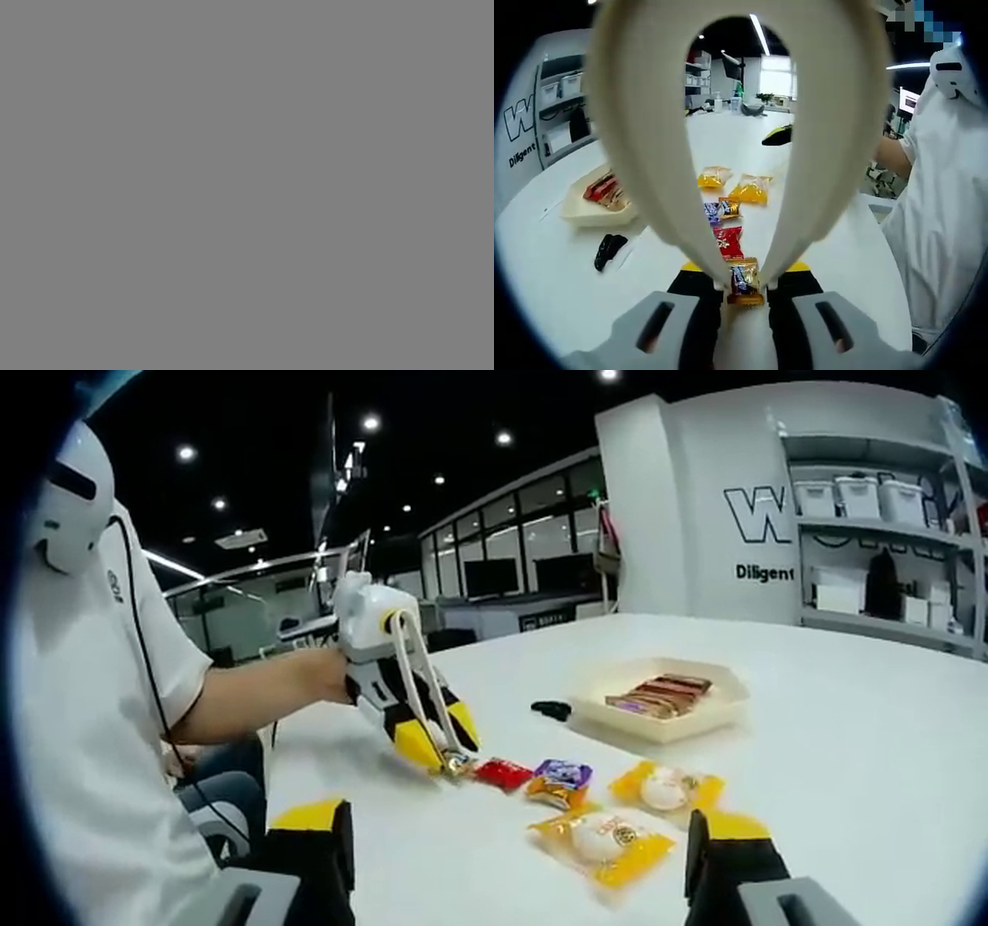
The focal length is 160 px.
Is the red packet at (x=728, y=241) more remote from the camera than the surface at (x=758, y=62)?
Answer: No
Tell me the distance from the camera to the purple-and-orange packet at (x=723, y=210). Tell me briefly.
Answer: Around 18.6 centimeters.
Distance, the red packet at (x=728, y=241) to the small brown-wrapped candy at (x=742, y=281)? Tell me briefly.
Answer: About 4.7 centimeters, straight-line.
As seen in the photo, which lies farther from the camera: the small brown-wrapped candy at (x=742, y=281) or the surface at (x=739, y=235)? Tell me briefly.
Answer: The surface at (x=739, y=235), I'd say.
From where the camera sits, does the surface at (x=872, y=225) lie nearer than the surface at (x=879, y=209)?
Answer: Yes
